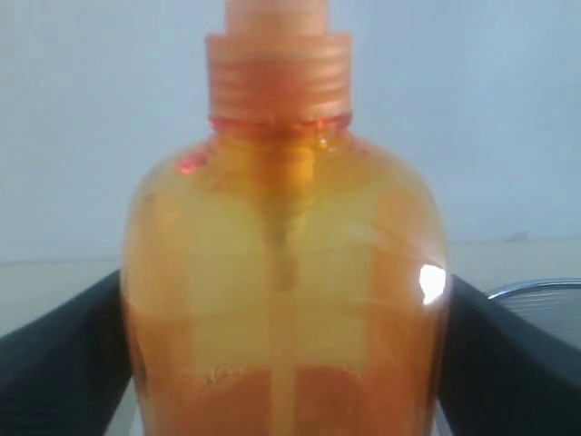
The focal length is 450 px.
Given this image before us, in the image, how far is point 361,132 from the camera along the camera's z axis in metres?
0.44

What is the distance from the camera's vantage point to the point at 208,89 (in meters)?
0.41

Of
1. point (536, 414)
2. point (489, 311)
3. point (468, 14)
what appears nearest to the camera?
point (536, 414)

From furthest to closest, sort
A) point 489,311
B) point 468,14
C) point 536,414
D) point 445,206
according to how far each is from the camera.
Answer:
1. point 445,206
2. point 468,14
3. point 489,311
4. point 536,414

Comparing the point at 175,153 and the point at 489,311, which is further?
the point at 175,153

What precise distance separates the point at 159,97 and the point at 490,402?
384 mm

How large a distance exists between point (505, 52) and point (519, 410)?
408 millimetres

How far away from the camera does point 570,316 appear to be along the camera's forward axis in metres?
0.28

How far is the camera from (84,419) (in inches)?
3.10

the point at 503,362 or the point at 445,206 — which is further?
the point at 445,206

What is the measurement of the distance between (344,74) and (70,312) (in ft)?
1.20

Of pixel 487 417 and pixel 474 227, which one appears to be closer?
pixel 487 417

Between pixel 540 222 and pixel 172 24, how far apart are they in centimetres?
42.4

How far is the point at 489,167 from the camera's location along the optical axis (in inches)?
18.02

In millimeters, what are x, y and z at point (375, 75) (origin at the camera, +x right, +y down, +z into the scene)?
(81, -113, 414)

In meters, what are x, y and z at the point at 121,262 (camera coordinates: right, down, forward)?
(-0.177, 0.069, 0.475)

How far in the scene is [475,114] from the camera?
432mm

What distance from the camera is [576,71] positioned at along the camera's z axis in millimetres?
414

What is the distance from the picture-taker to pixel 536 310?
280mm

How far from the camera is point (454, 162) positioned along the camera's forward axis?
454 mm

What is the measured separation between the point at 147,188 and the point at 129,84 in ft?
0.34

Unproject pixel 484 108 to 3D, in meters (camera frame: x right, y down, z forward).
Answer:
(0.187, -0.085, 0.430)

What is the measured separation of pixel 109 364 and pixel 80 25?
14.35 inches
